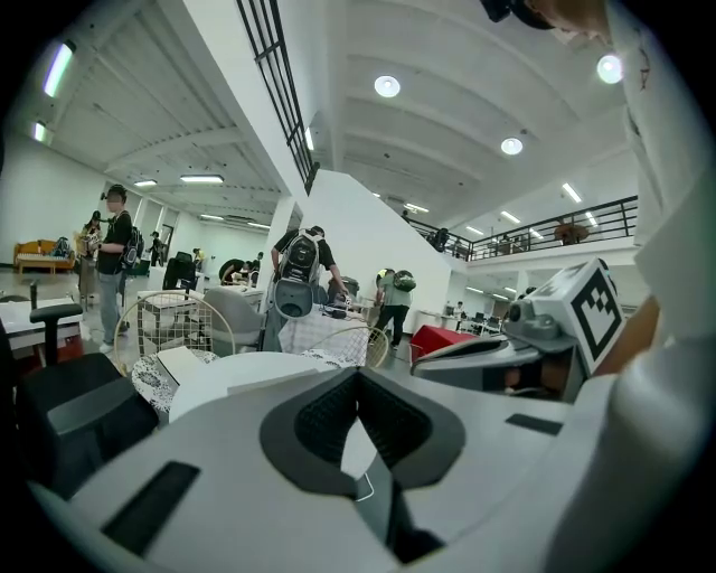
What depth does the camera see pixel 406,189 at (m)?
The range from the camera to pixel 406,189 is 6.925 m.
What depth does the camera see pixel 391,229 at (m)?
The range from the camera to pixel 391,229 is 3.911 m.
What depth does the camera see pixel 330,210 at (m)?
The range from the camera to pixel 330,210 is 3.765 m.
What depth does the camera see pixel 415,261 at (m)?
The range from the camera to pixel 415,261 is 3.971 m.
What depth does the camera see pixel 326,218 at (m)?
The range from the camera to pixel 326,218 is 3.747 m.
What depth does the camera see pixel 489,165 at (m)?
The range from the camera to pixel 489,165 is 4.152 m.
